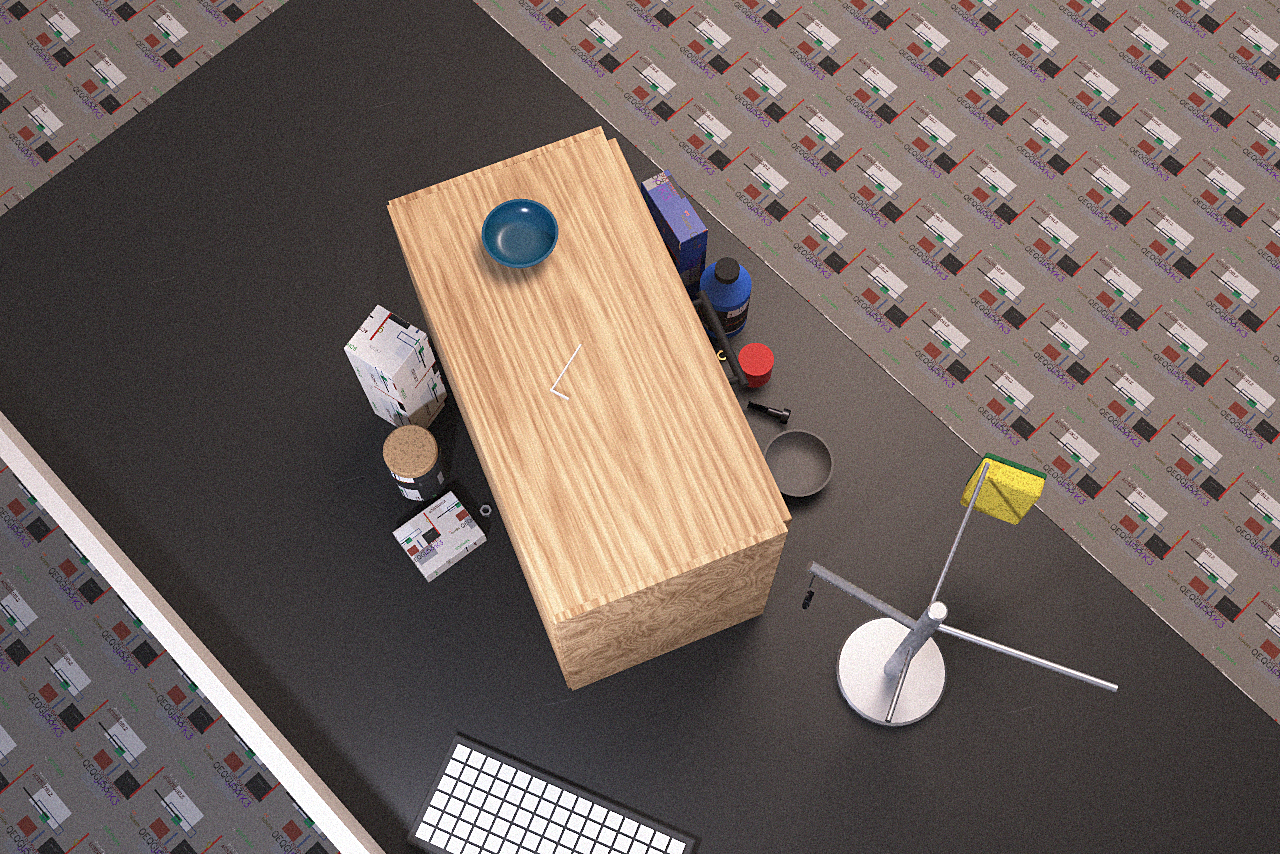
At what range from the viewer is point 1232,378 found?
2608 millimetres

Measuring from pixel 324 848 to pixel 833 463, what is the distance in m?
1.106

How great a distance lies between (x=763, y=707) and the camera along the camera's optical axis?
1.715 m

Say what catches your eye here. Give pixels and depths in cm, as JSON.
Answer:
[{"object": "bowl", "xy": [520, 233], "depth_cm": 154.4}, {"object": "sponge", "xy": [1004, 489], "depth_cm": 155.6}]

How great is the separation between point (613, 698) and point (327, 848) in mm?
846

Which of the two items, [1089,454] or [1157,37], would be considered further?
[1157,37]

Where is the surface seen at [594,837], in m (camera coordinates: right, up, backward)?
(-0.051, -0.460, -1.648)

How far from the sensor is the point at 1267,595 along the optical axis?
97.19 inches

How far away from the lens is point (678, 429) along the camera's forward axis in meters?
1.470

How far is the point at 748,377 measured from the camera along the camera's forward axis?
6.006 feet

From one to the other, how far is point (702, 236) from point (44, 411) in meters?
0.855

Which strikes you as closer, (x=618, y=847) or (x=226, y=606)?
(x=618, y=847)

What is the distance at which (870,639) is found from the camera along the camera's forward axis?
5.669 feet

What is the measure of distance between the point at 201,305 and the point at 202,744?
2.772 ft

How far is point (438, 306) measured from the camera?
4.985 feet

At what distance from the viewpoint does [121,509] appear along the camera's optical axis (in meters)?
1.804

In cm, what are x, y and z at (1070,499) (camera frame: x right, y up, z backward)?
(74.0, -12.5, -253.0)

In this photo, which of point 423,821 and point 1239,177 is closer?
point 423,821
